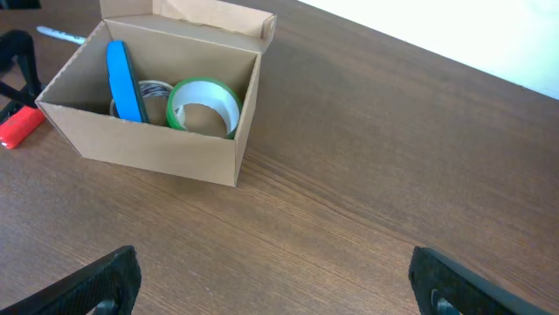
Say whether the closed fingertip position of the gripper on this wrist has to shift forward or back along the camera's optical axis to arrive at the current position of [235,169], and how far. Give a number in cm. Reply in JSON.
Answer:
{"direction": "forward", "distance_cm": 22.7}

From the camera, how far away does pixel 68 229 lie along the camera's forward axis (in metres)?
0.30

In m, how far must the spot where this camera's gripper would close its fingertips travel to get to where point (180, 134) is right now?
0.21

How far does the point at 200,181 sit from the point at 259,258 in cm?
11.9

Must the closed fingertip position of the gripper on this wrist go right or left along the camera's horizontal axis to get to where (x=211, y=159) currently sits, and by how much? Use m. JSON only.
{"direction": "left", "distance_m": 0.070}

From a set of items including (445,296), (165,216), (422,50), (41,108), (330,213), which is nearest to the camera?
(445,296)

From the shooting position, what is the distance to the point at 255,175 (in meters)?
0.37

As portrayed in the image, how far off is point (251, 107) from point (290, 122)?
90 millimetres

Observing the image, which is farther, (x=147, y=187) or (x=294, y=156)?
(x=294, y=156)

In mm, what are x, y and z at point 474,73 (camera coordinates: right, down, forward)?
(394, -166, 559)

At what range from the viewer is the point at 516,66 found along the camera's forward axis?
21.33 inches

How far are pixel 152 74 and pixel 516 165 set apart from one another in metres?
0.57

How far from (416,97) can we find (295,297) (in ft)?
1.28

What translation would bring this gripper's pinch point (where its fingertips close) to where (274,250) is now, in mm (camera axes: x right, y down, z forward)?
(-2, 73, 229)

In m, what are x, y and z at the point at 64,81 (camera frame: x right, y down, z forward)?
(-0.218, -0.076, 0.287)

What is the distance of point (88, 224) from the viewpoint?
0.31m

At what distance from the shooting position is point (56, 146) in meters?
0.35

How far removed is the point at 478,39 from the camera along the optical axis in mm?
531

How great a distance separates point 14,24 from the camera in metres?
0.44

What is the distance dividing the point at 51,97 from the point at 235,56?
19.6 cm

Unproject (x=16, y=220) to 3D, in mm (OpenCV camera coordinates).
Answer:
(-278, 68, 300)

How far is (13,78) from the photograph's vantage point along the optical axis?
39.1cm

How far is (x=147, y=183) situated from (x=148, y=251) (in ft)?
0.27

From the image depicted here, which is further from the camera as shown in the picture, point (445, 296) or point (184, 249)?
point (184, 249)

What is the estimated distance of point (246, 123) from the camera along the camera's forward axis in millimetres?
342

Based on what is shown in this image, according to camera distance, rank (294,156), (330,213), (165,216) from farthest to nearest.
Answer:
(294,156) → (330,213) → (165,216)
